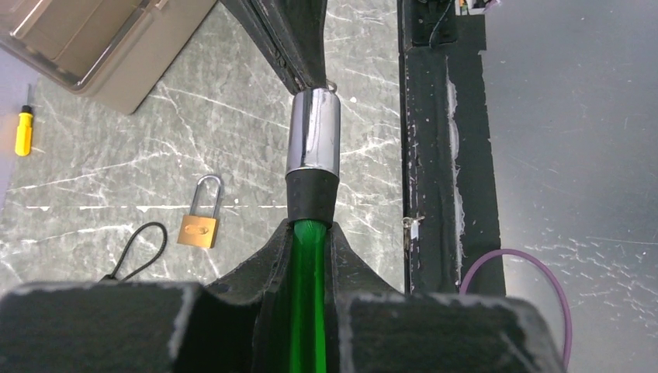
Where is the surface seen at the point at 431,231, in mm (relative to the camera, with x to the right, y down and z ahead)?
(144, 60, 467)

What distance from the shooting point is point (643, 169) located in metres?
0.44

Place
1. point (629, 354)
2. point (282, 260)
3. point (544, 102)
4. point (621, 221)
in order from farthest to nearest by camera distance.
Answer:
point (544, 102) → point (621, 221) → point (629, 354) → point (282, 260)

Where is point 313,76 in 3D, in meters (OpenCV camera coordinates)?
(-0.006, -0.048, 0.144)

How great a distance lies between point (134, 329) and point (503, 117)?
1.784 ft

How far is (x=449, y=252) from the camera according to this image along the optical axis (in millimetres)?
455

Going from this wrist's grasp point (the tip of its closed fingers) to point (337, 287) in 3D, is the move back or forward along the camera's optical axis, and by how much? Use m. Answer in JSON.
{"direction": "back", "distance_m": 0.072}

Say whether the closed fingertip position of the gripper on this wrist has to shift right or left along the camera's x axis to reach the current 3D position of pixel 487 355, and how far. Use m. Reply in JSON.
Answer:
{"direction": "right", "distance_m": 0.021}

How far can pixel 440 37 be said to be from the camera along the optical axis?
1.737 ft

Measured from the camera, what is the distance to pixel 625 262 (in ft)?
1.37

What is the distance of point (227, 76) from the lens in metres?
0.59

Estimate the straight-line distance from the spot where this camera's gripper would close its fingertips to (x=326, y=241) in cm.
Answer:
3.3

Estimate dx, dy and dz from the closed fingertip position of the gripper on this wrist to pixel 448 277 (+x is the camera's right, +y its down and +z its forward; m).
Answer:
(0.167, 0.102, 0.298)

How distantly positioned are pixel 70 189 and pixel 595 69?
868 mm

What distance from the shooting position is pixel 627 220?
42.9 cm

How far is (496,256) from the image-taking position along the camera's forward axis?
1.449 feet

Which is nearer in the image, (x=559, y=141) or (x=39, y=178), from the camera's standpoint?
(x=559, y=141)

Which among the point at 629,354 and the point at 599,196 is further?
the point at 599,196

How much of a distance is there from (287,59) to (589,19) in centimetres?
58.5

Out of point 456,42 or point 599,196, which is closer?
point 599,196

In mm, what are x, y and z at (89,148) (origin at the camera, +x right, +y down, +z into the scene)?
(-431, -73, 599)

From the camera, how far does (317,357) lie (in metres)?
0.10

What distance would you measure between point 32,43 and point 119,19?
0.396 ft

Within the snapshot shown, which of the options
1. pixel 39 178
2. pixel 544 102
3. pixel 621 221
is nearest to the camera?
pixel 621 221

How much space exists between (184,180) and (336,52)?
331 millimetres

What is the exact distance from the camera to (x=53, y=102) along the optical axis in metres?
0.64

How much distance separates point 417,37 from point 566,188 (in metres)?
0.31
